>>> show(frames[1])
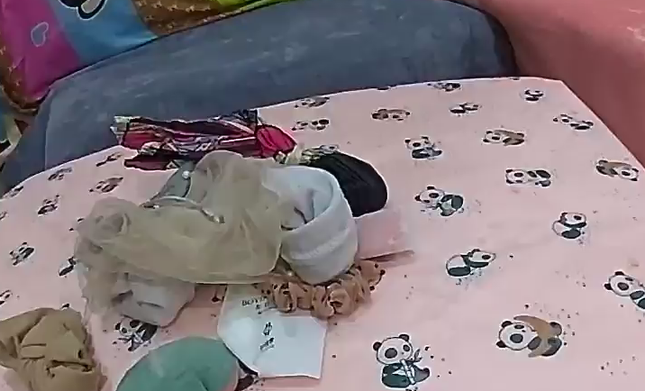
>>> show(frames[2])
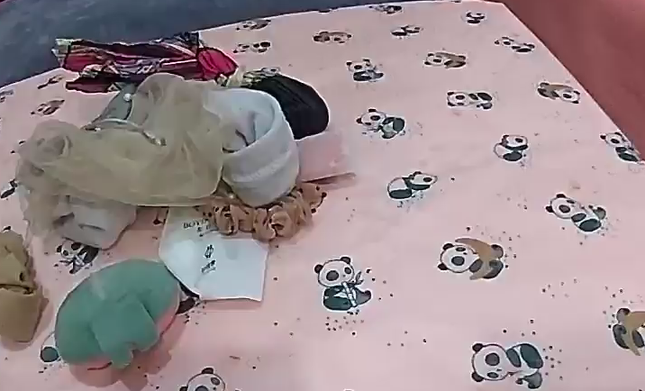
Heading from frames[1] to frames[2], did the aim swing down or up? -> down
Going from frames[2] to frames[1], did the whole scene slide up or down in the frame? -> down
